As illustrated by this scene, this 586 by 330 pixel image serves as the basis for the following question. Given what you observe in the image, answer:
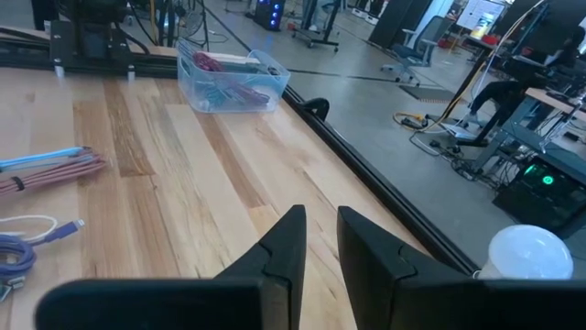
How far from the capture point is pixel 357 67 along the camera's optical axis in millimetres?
4674

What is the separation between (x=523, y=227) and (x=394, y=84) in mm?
4574

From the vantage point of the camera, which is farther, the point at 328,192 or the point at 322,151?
the point at 322,151

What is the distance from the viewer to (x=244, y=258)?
6.6 cm

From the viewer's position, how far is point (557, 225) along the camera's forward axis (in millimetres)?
2168

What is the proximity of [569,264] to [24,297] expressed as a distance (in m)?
0.441

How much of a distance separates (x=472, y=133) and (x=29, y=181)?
363.0 cm

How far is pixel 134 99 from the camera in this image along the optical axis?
502 mm

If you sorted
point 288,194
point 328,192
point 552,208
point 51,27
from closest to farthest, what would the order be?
point 288,194 < point 328,192 < point 51,27 < point 552,208

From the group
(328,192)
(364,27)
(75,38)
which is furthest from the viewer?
(364,27)

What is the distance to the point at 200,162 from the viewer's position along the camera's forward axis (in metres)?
0.425

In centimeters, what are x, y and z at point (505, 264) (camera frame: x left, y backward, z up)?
(-18.6, -25.8, -8.5)

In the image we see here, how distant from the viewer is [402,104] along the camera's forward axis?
384.4 cm

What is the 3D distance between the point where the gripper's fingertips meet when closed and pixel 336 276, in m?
0.258

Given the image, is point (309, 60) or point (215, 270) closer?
point (215, 270)

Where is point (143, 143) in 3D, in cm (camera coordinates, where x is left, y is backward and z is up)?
(21.3, -42.2, 3.3)

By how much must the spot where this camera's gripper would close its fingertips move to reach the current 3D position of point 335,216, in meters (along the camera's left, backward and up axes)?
(-0.050, -0.312, -0.052)

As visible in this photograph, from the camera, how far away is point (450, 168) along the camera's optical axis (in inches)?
109.09

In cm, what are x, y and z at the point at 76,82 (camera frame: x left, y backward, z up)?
(36.1, -49.2, 14.1)

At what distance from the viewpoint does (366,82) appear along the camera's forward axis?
4131 millimetres

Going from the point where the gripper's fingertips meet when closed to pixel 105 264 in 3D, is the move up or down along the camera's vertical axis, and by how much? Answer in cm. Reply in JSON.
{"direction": "down", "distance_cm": 7.1}

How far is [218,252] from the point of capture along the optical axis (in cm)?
31.9

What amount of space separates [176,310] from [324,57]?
15.863 feet

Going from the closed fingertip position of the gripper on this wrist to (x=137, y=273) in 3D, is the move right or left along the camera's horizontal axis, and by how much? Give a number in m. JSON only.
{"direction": "left", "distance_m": 0.154}

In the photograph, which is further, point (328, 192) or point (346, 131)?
point (346, 131)

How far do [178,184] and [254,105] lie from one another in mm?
263

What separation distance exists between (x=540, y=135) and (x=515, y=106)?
0.346 m
